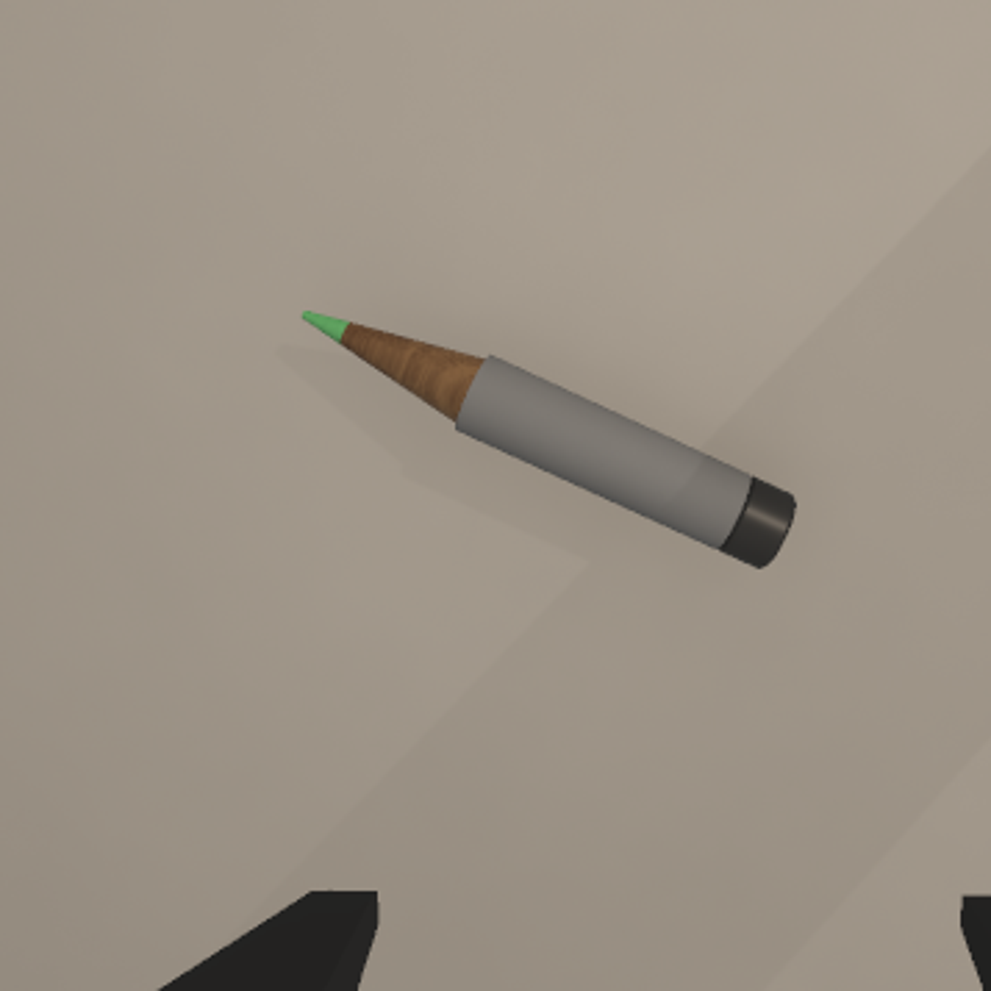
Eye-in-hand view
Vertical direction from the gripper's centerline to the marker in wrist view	up
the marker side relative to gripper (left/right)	left
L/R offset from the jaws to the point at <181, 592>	left by 0.12 m
